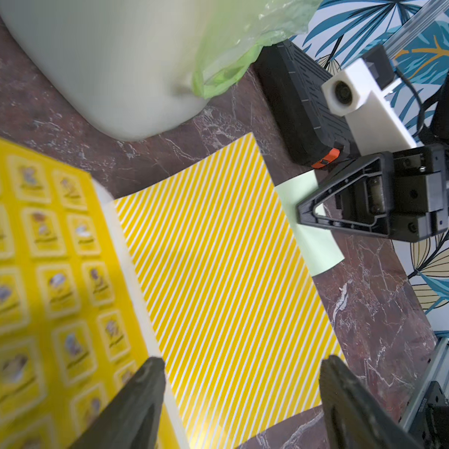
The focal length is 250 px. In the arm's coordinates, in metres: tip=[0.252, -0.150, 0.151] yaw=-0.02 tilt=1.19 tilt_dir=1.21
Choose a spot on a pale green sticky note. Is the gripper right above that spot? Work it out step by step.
Pale green sticky note: at (321, 251)
Spot straight below the gripper: (119, 386)
Offset right in the picture ≈ 0.100 m
Offset up in the picture ≈ 0.087 m
Picture right, in the arm's axes = (cos(yaw), sin(yaw)) = (cos(-0.02), sin(-0.02)) = (1.000, -0.020)
Picture up, in the arm's axes = (-sin(yaw), cos(yaw)) = (0.020, 1.000)
Move = offset right × picture right + offset up × picture up = 0.100 × (1.000, -0.020) + 0.087 × (0.020, 1.000) = (0.102, 0.085) m
Goal = tip + move = (0.252, -0.150) + (0.102, 0.085) = (0.354, -0.065) m
Length of the move = √(0.102² + 0.085²) = 0.133 m
Lined up (within 0.02 m)? 0.133 ≥ 0.02, so no
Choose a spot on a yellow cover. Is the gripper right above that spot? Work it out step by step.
Yellow cover: at (246, 335)
Spot straight below the gripper: (119, 386)
Offset right in the picture ≈ 0.052 m
Offset up in the picture ≈ 0.026 m
Picture right, in the arm's axes = (cos(yaw), sin(yaw)) = (cos(-0.02), sin(-0.02)) = (1.000, -0.020)
Picture up, in the arm's axes = (-sin(yaw), cos(yaw)) = (0.020, 1.000)
Move = offset right × picture right + offset up × picture up = 0.052 × (1.000, -0.020) + 0.026 × (0.020, 1.000) = (0.053, 0.025) m
Goal = tip + move = (0.252, -0.150) + (0.053, 0.025) = (0.305, -0.125) m
Length of the move = √(0.053² + 0.025²) = 0.059 m
Lined up (within 0.02 m)? 0.059 ≥ 0.02, so no
